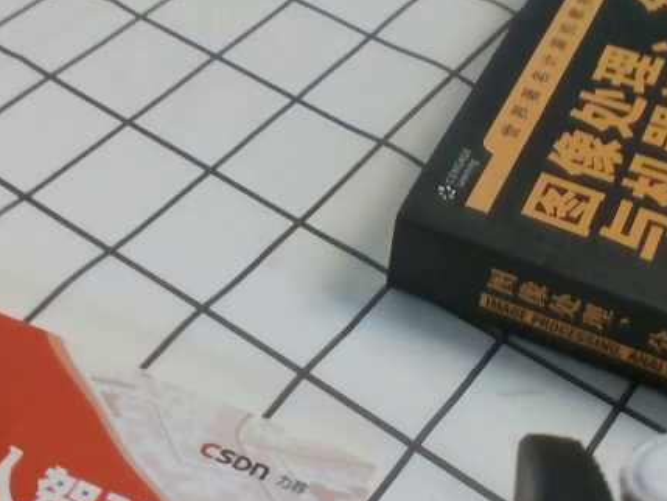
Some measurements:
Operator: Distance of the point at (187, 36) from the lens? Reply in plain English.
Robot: The depth is 358 mm.
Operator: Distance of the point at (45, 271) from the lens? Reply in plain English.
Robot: The depth is 282 mm.
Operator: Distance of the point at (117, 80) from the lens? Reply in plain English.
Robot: The depth is 341 mm.
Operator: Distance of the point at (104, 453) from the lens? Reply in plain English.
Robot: The depth is 226 mm.
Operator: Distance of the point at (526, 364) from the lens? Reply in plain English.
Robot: The depth is 263 mm.
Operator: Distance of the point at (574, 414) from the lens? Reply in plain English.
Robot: The depth is 253 mm.
